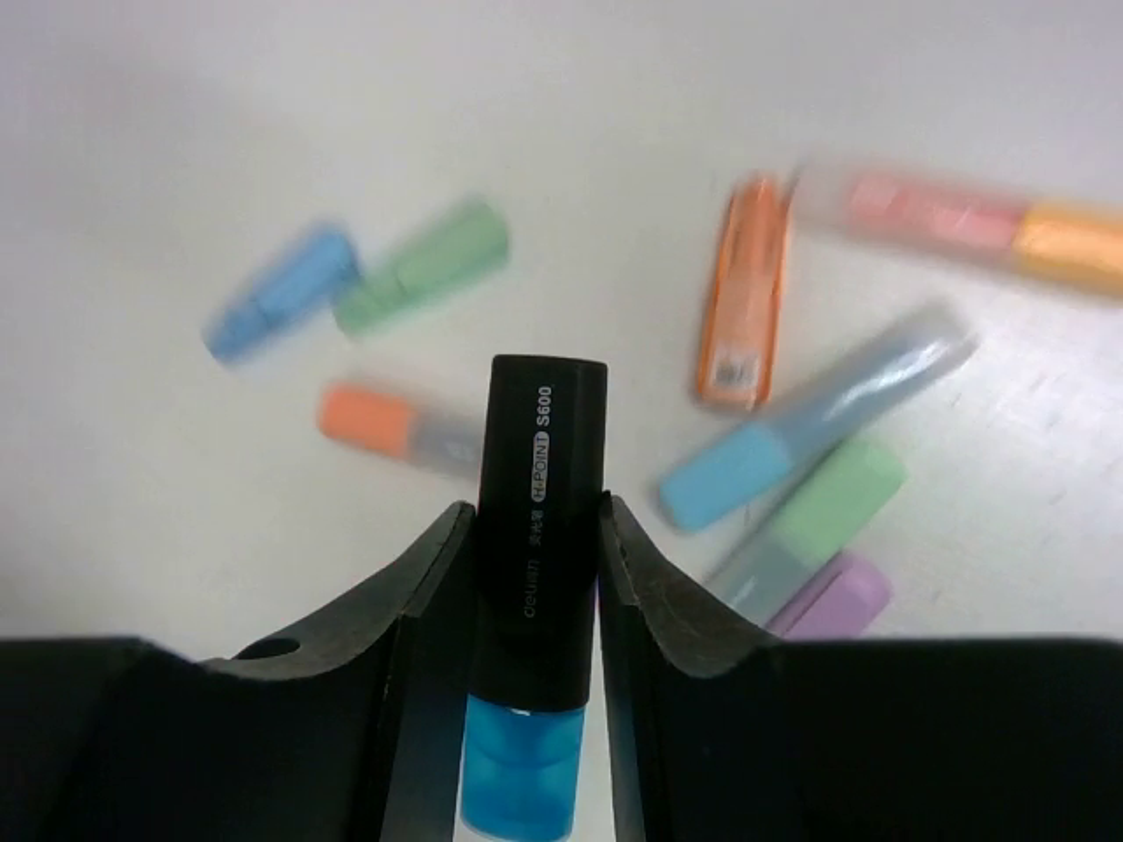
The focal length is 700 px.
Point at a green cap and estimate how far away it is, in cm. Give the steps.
Pixel: (860, 478)
Endpoints: (788, 552), (884, 449)
Span in the image = √((884 − 788)² + (552 − 449)²) = 141 px
True span ≈ 4.6 cm
Depth = focal length × true span ÷ span in the image = 700 × 4.6 ÷ 141 = 22.8 cm
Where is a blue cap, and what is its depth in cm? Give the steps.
Pixel: (318, 267)
Endpoints: (262, 272), (300, 320)
Span in the image = √((300 − 262)² + (320 − 272)²) = 61 px
True span ≈ 2.7 cm
Depth = focal length × true span ÷ span in the image = 700 × 2.7 ÷ 61 = 31.0 cm
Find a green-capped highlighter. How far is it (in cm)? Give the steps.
Pixel: (450, 255)
Endpoints: (337, 318), (503, 221)
Span in the image = √((503 − 337)² + (318 − 221)²) = 192 px
True span ≈ 8.2 cm
Depth = focal length × true span ÷ span in the image = 700 × 8.2 ÷ 192 = 29.9 cm
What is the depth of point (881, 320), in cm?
23.9
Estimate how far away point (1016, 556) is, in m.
0.22
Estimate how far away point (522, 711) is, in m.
0.13
